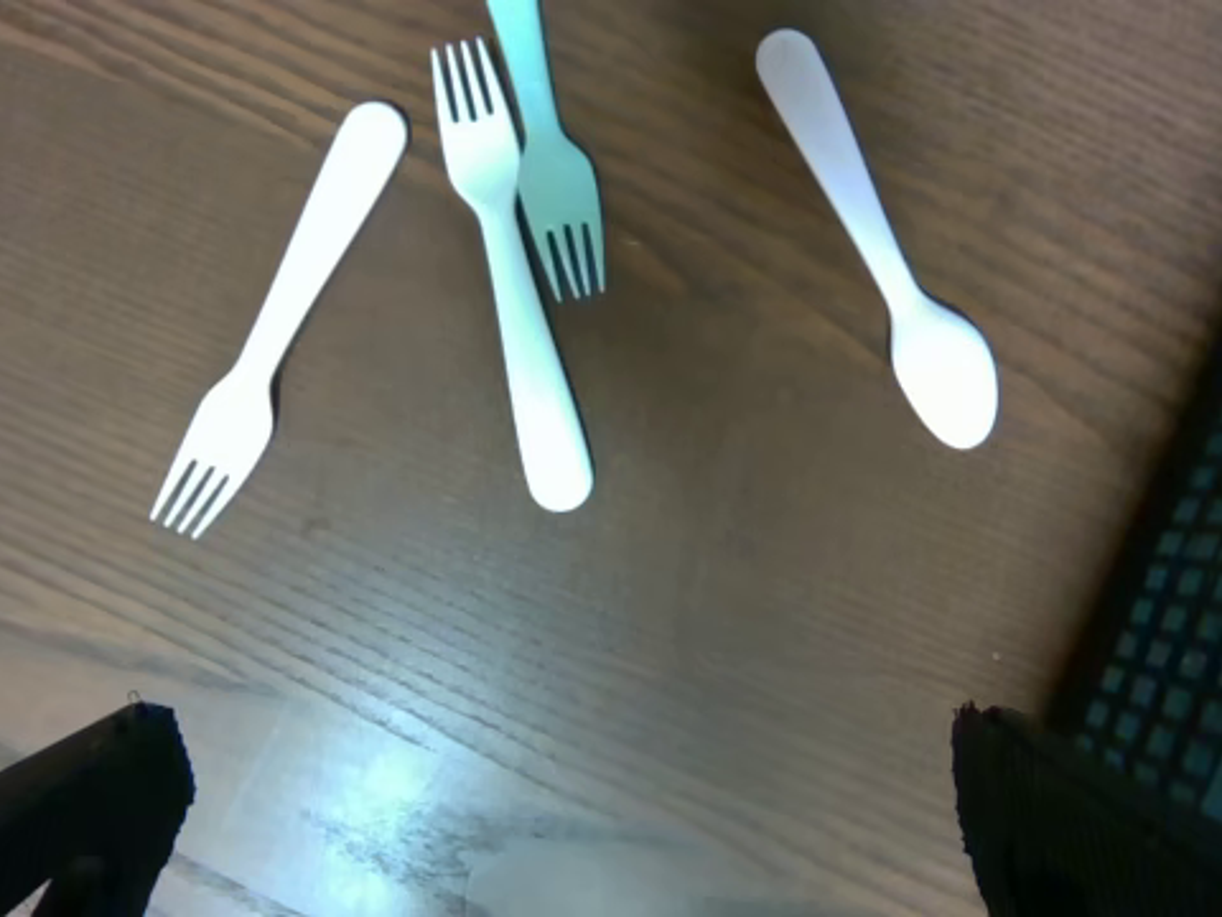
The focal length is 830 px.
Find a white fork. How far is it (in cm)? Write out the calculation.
Position in the image: (225, 444)
Edge pixels: (181, 530), (391, 108)
Size in the image = sqrt((391 - 181)^2 + (530 - 108)^2) = 471 px
Real size ≈ 16.3 cm
Distance from the camera = focal length * real size / size in the image = 830 * 16.3 / 471 = 28.7 cm
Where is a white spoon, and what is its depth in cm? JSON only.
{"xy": [943, 360], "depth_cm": 28.6}
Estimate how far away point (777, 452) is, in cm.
29.0
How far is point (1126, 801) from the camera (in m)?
0.069
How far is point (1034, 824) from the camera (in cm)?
8.0
